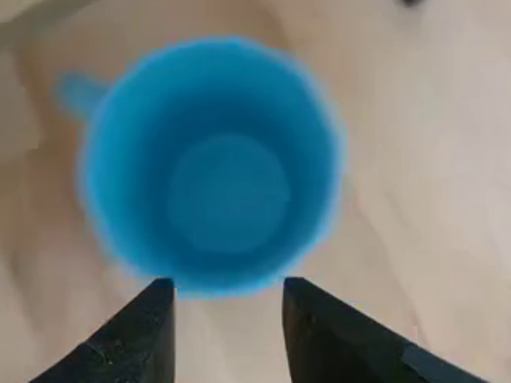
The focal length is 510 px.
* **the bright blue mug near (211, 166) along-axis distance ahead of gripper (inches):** 6.3
